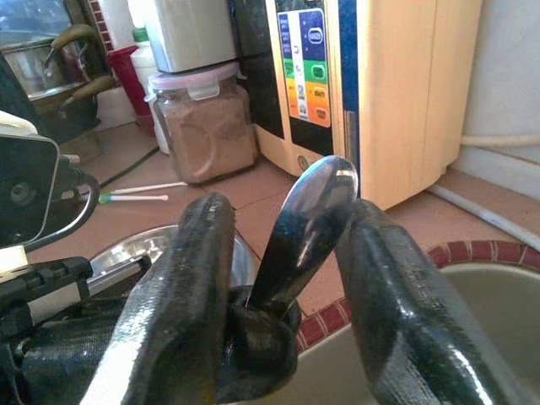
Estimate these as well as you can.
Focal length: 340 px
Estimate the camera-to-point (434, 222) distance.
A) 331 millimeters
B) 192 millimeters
A
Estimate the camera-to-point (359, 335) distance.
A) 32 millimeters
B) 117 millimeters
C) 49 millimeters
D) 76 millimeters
D
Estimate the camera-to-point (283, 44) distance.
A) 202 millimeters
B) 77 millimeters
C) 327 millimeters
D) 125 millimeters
C
